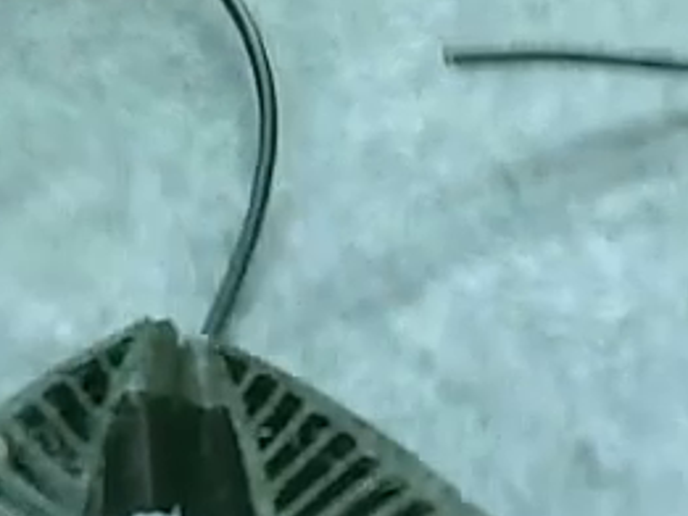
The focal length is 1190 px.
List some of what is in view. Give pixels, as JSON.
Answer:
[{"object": "black cable", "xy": [264, 111]}]

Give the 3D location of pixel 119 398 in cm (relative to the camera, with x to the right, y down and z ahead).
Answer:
(-2.1, 1.3, 11.4)

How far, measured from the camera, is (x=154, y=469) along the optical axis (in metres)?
0.118

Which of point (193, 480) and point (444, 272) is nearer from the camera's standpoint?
point (193, 480)

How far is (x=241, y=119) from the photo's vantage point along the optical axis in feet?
0.831

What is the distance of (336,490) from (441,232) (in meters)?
0.137

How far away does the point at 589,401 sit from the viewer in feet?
0.720

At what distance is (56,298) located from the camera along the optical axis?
23.9 centimetres

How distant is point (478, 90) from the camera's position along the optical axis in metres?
0.252

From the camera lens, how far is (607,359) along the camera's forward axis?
0.223 meters

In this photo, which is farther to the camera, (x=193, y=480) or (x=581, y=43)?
(x=581, y=43)

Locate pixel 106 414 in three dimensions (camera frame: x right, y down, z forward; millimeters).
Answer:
(-22, 14, 112)

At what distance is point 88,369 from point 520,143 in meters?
0.143

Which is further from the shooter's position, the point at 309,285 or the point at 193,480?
the point at 309,285

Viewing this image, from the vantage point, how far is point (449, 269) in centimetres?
23.3

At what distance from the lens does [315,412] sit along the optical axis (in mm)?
113

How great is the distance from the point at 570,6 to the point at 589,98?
0.082 feet

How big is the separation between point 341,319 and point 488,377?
0.030 m
